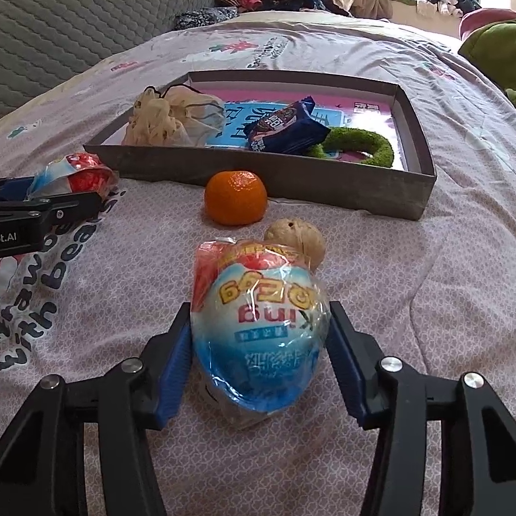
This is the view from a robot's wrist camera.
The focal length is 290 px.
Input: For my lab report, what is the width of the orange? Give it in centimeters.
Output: It measures about 4.0 centimetres.
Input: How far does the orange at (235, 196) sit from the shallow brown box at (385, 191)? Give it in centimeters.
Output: About 9.9 centimetres apart.
